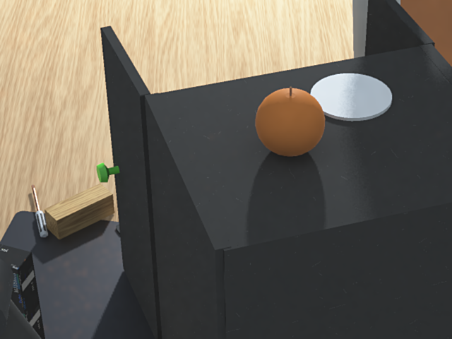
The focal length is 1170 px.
Next, the distance between the block @ column 79, row 211 and the spot at pixel column 29, row 69. (in meters) Just the number.
0.50
Is the spot at pixel column 425, row 18 less than 4 m out from the lens?
Yes.
Is the coaster @ column 352, row 97 at less than 0.6 m from the camera?
No.
how far is it the screwdriver @ column 39, row 217 to the coaster @ column 352, row 97
(in meters) Just the number.
0.67
How far away does the screwdriver @ column 39, row 217 sit from the point where this was shot (meters)? Just the number.
1.82
How far does the block @ column 79, row 211 lie from the point of view of this shot (meters)? Just the number.
1.80
